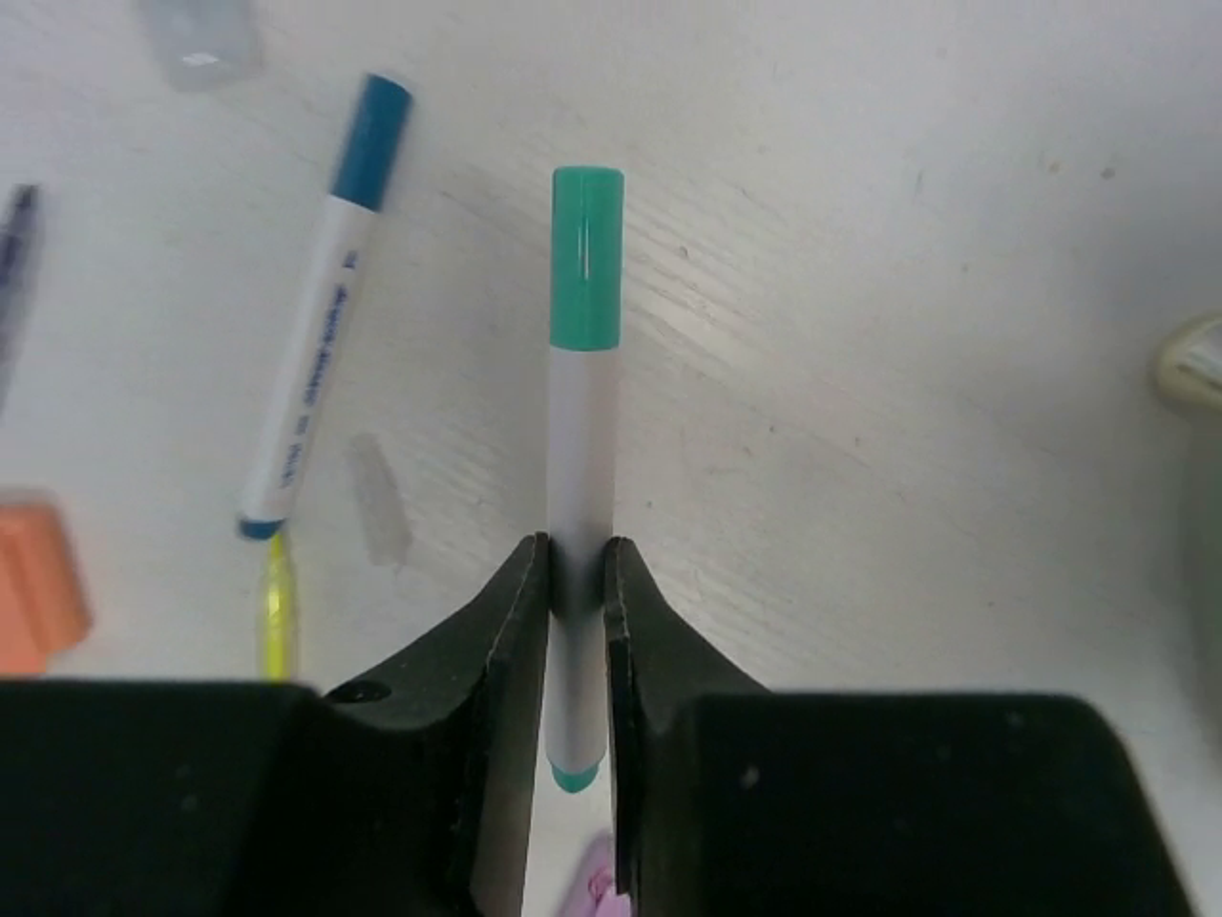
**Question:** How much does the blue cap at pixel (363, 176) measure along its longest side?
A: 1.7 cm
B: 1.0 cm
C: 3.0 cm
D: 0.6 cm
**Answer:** C: 3.0 cm

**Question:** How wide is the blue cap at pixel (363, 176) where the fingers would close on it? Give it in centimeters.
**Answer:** 1.2 cm.

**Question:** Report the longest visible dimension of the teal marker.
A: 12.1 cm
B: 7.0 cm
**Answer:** A: 12.1 cm

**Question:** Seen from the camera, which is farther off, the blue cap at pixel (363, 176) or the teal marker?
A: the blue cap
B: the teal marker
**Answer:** A: the blue cap

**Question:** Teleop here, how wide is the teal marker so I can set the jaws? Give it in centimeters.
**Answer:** 1.3 cm.

